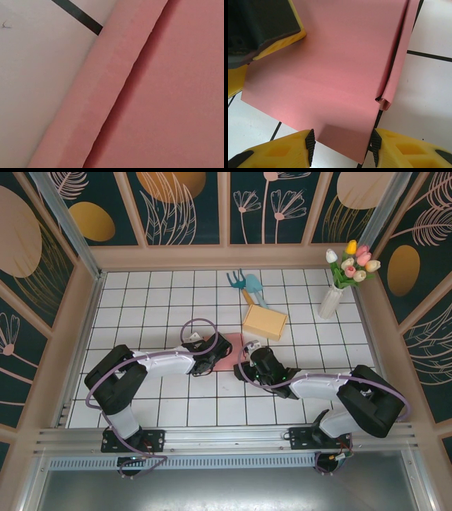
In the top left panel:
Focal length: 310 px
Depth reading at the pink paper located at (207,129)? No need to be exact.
Approx. 87 millimetres
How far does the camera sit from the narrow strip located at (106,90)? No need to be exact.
Approx. 77 millimetres
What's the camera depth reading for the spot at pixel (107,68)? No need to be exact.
Approx. 78 millimetres
